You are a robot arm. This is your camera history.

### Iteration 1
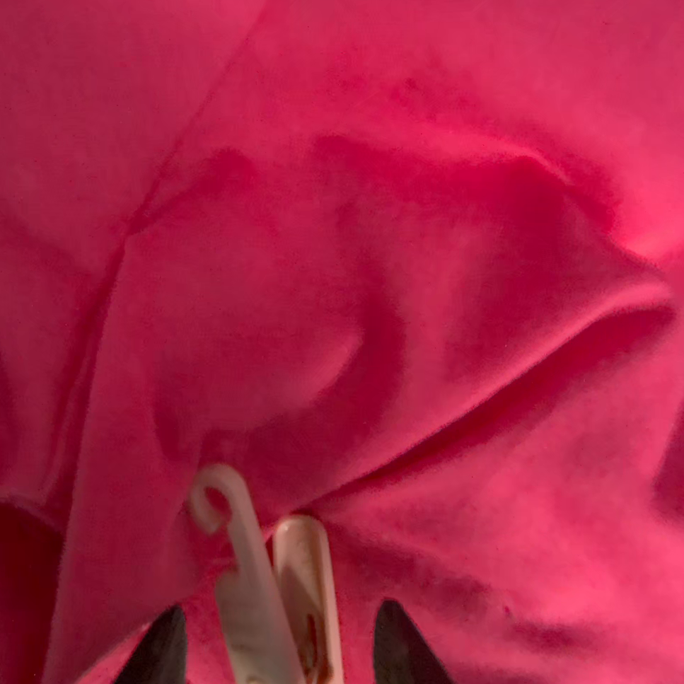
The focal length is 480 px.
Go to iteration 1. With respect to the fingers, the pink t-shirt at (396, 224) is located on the right.

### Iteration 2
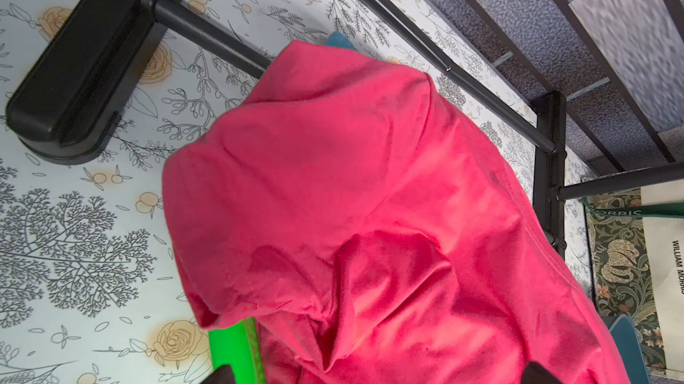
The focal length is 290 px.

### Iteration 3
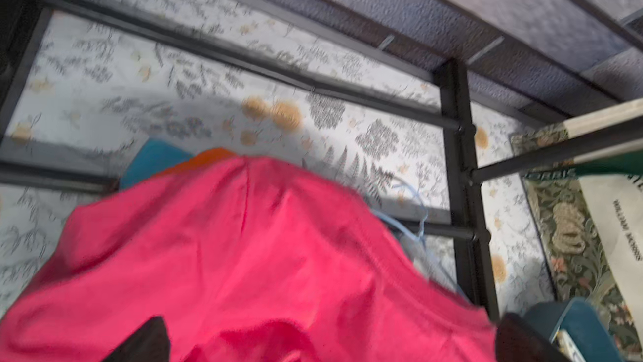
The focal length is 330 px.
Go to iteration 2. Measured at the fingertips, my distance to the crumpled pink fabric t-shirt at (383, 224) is 0.134 meters.
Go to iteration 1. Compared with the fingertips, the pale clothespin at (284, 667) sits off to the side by 0.002 meters right.
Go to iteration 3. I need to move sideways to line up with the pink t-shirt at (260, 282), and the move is 0.052 meters left.
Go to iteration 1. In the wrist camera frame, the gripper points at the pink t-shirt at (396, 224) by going up.
